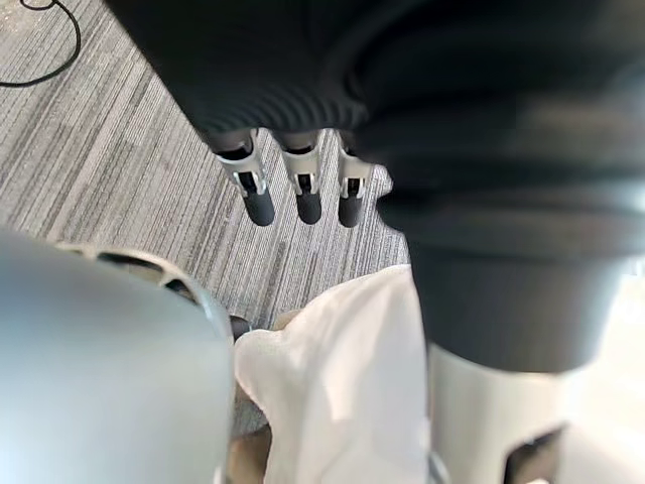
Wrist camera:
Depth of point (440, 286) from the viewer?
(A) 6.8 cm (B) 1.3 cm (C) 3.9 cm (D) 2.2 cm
A

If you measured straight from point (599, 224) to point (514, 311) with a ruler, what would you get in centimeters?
2.1 cm.

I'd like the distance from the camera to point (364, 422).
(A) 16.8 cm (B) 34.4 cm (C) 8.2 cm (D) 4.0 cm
A

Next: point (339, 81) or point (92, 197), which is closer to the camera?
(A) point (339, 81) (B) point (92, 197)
A

